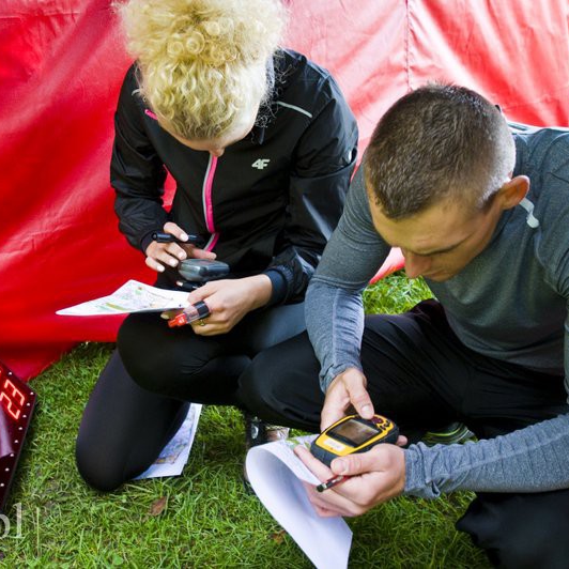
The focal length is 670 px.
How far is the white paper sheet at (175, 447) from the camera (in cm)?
191.8
